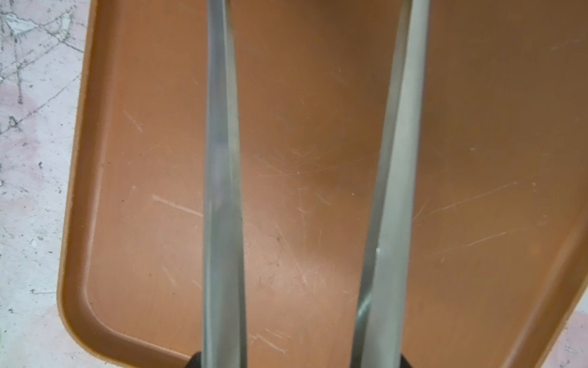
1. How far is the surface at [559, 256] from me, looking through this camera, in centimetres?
17.2 centimetres
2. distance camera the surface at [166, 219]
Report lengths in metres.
0.180 metres
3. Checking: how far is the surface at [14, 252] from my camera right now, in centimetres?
19.4 centimetres
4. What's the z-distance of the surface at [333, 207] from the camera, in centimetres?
17.2 centimetres
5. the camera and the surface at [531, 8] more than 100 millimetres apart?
yes
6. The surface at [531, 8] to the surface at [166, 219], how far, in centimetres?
20.6 centimetres
